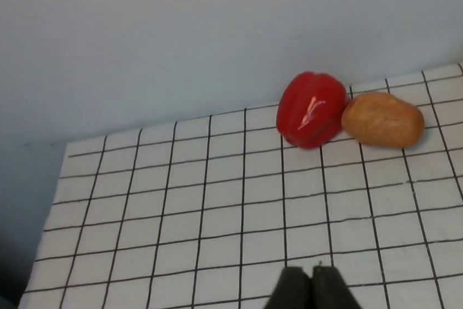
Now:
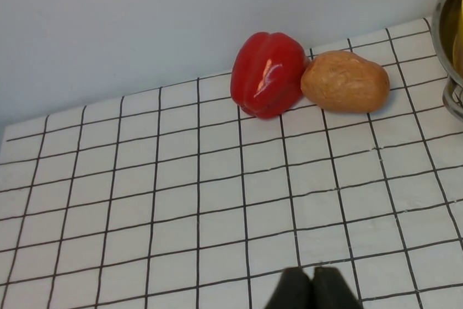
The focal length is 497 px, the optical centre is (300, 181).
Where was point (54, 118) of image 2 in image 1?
[112, 138]
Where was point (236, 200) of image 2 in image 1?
[277, 222]
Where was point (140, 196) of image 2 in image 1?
[189, 214]
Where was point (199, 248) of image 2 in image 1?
[242, 264]
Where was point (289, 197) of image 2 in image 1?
[326, 222]
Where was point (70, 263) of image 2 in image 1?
[124, 271]
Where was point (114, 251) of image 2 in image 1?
[164, 262]
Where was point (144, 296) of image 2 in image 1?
[190, 306]
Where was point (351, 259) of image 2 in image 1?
[384, 283]
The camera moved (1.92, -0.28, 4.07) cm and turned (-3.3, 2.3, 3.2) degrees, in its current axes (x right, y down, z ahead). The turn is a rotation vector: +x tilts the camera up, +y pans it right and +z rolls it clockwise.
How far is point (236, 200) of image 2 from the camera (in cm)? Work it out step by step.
Match in image 1: (277, 222)
Lens distortion: small
Without the rotation = (277, 222) rotated by (3.3, -2.3, -3.2) degrees = (259, 195)
Disparity in x = 259 - 236 = 23 px
Pixels from centre = 259 - 300 = -41 px
Depth = (focal length * move right - pixels from centre * move ahead) / disparity = (497 * 1.92 - (-41) * 4.07) / 23 = (954.24 - (-166.87)) / 23 = 1121.11 / 23 = 48.7 cm
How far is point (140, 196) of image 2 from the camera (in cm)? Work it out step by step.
Match in image 1: (189, 214)
Lens distortion: small
Without the rotation = (189, 214) rotated by (3.3, -2.3, -3.2) degrees = (169, 192)
Disparity in x = 169 - 140 = 29 px
Pixels from centre = 169 - 300 = -131 px
Depth = (focal length * move right - pixels from centre * move ahead) / disparity = (497 * 1.92 - (-131) * 4.07) / 29 = (954.24 - (-533.17)) / 29 = 1487.41 / 29 = 51.3 cm
